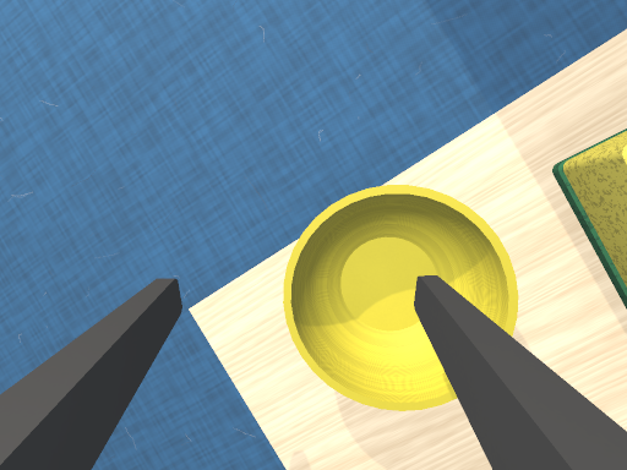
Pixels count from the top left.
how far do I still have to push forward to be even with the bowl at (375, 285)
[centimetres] 3.6
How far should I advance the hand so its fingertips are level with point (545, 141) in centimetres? 4.7
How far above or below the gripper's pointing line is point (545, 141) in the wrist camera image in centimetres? up by 4.1
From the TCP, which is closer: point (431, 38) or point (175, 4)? point (431, 38)
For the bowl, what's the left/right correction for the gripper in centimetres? right by 3.2
